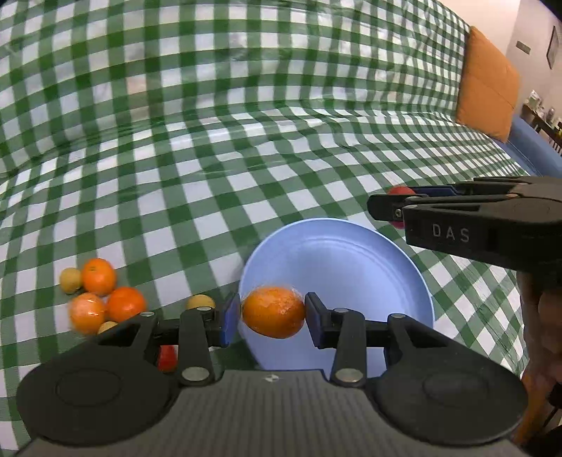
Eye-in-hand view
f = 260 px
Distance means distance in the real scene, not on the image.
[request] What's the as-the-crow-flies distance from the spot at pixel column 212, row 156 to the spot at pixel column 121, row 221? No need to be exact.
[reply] About 16 centimeters.
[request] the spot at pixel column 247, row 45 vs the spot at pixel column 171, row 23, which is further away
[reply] The spot at pixel column 247, row 45.
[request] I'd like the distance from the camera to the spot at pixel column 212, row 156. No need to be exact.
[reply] About 37 centimeters.
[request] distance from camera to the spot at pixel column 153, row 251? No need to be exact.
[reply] About 26 centimeters.
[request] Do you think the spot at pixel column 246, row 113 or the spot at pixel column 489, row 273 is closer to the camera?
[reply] The spot at pixel column 489, row 273.
